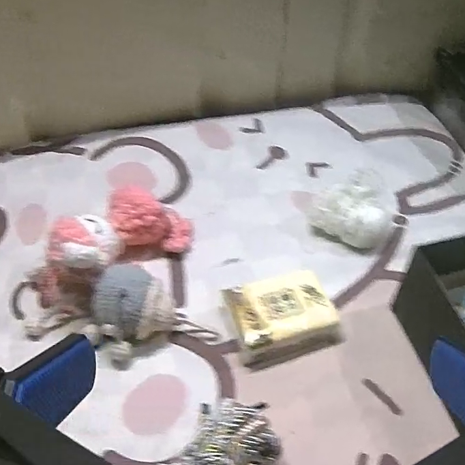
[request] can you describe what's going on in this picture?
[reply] a gripper with blue pads is reaching over a pale, cartoon-patterned fabric surface. a few knitted or crocheted items in pink, white and grey are lying on it, along with a small yellow packet. there's also a white bundle further back and part of a dark box on the right.
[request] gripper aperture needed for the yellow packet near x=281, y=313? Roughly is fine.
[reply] Around 7 centimetres
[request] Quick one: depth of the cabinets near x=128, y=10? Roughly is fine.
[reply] Around 44 centimetres
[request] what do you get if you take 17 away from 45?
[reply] 28
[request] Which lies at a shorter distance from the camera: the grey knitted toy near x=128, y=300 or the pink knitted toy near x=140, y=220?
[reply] The grey knitted toy
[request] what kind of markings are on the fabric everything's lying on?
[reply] brown cartoon outlines and pink spots
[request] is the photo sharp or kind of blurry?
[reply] it's fairly soft and blurry, with fine details hard to make out.
